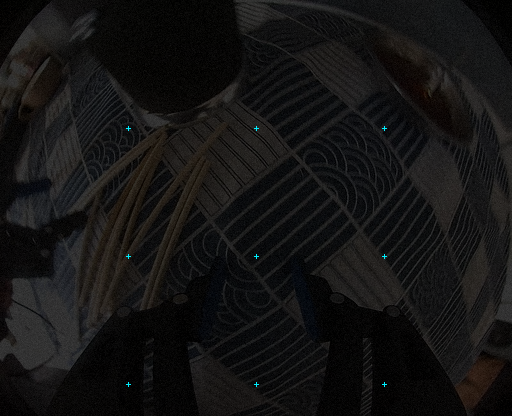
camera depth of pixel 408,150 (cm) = 11
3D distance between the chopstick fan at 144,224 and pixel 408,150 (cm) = 19
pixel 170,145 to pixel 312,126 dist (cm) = 9
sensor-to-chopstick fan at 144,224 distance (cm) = 11
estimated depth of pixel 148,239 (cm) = 11
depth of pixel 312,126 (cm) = 11
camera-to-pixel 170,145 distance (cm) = 12
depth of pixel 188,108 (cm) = 11
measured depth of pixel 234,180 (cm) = 11
